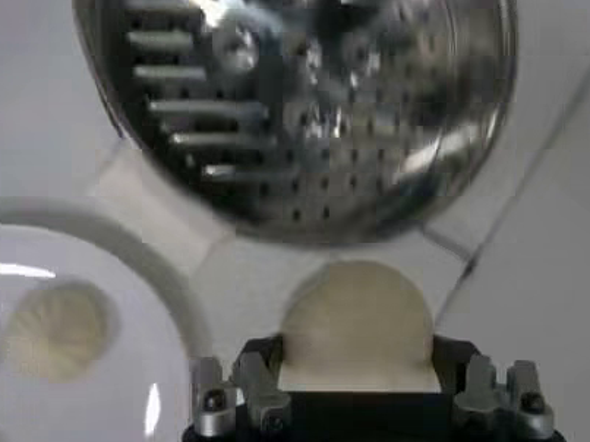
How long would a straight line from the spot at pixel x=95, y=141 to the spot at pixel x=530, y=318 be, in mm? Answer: 527 mm.
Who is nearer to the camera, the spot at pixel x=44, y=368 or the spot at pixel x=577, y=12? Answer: The spot at pixel x=44, y=368.
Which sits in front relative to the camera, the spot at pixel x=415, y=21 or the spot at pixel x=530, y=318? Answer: The spot at pixel x=415, y=21.
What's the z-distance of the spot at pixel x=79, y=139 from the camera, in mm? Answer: 474 mm.
